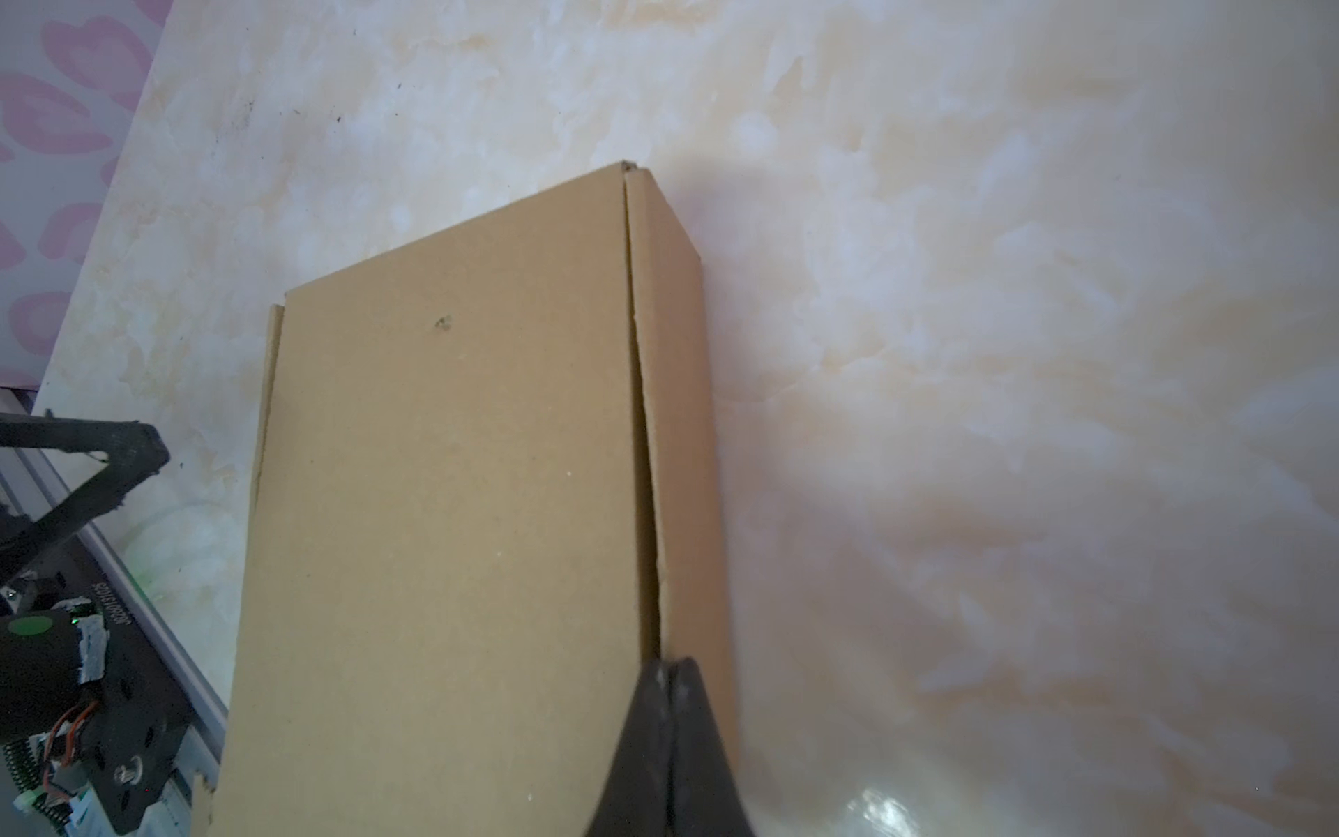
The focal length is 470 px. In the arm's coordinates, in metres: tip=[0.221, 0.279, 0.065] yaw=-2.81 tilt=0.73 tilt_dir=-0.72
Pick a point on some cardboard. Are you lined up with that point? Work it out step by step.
Cardboard: pixel (485, 547)
Where the gripper would land if lowered straight down: (719, 633)
Offset right in the picture ~ -0.050 m
Offset up in the picture ~ 0.025 m
Picture right, in the arm's axes = (cos(yaw), sin(yaw)) = (cos(-2.81), sin(-2.81)) = (-0.946, -0.326)
Picture up, in the arm's axes = (-sin(yaw), cos(yaw)) = (0.326, -0.946)
Move = offset right * picture right + offset up * picture up = -0.050 * (-0.946, -0.326) + 0.025 * (0.326, -0.946) = (0.055, -0.007) m
New position = tip + move = (0.221, 0.279) + (0.055, -0.007) = (0.276, 0.272) m
Distance to move = sqrt(0.055**2 + (-0.007)**2) = 0.055 m
Lined up (within 0.02 m)? 0.055 >= 0.02, so no
